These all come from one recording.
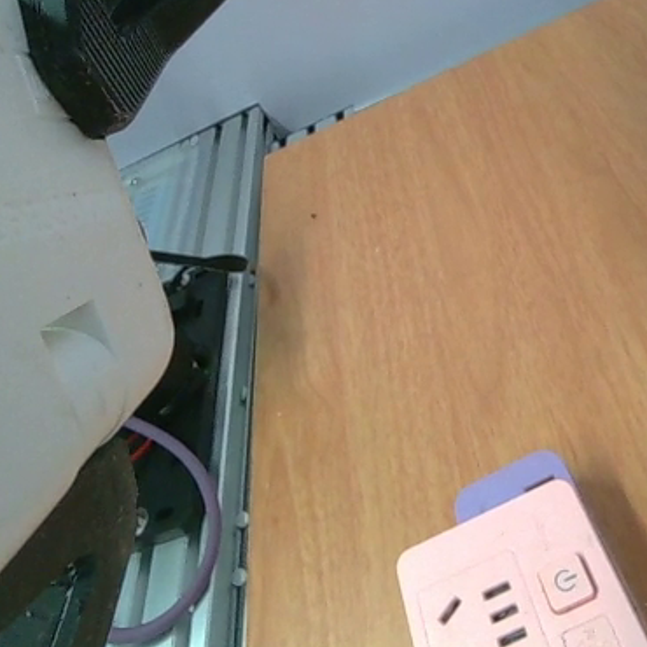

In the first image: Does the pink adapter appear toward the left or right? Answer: Right
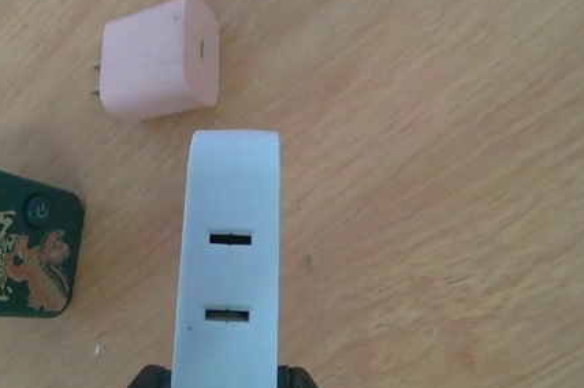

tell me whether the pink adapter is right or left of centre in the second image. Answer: Left
